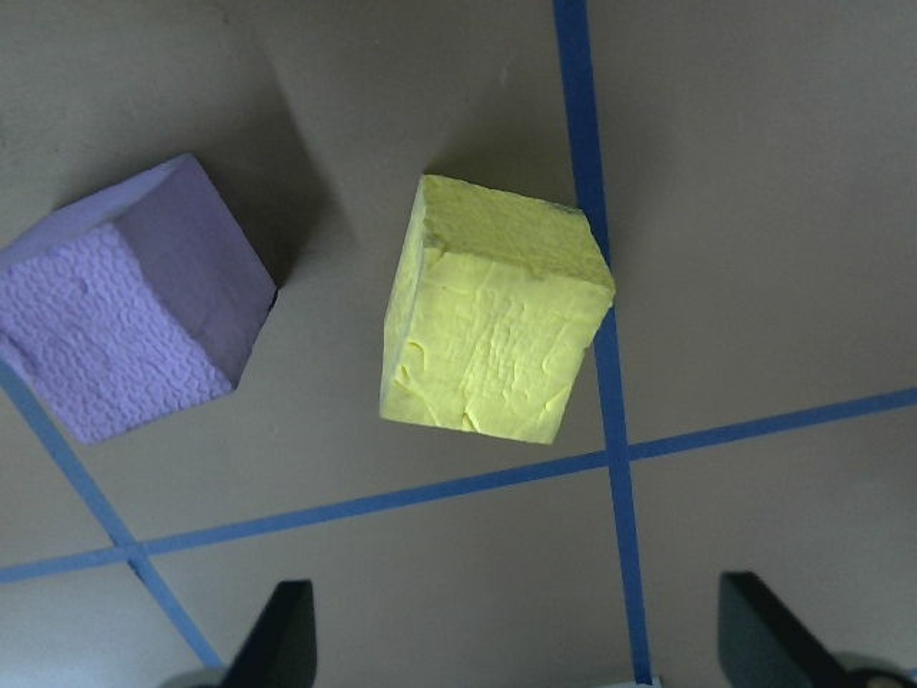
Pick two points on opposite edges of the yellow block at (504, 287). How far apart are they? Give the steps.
True size ≈ 8.5 cm
Edges: (469, 432), (526, 197)
Size in pixels = √((526 - 469)² + (432 - 197)²) = 242 px
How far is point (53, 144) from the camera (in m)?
0.219
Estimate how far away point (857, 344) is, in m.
0.280
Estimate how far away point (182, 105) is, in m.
0.215
